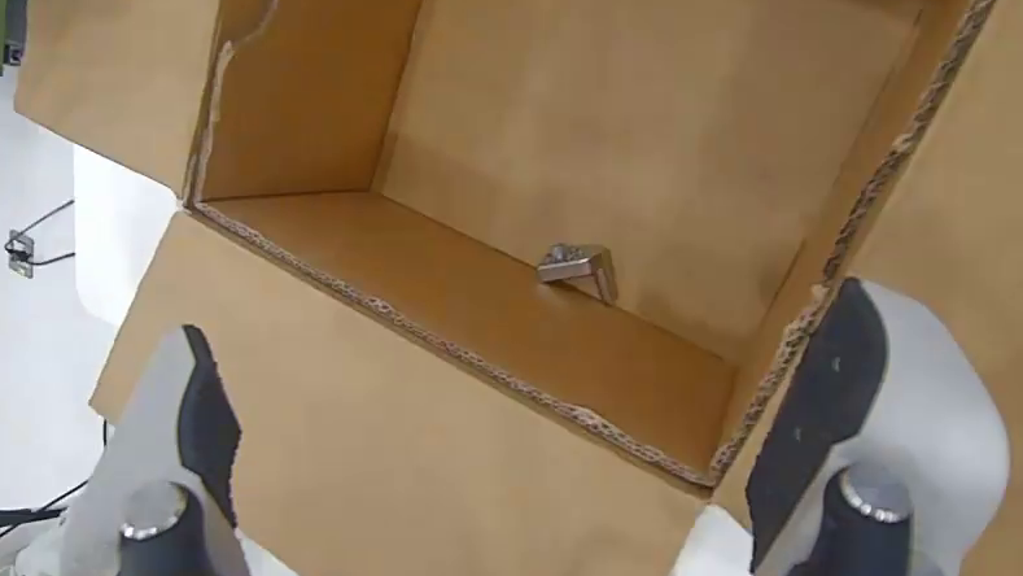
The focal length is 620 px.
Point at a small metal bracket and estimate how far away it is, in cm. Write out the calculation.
Location: (569, 261)
Edges: (544, 255), (613, 278)
Size in pixels = sqrt((613 - 544)^2 + (278 - 255)^2) = 73 px
Real size ≈ 4.6 cm
Depth = focal length * real size / size in pixels = 620 * 4.6 / 73 = 39.1 cm
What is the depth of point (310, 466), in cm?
29.2
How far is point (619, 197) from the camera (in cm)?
38.7
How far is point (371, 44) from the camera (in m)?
0.39
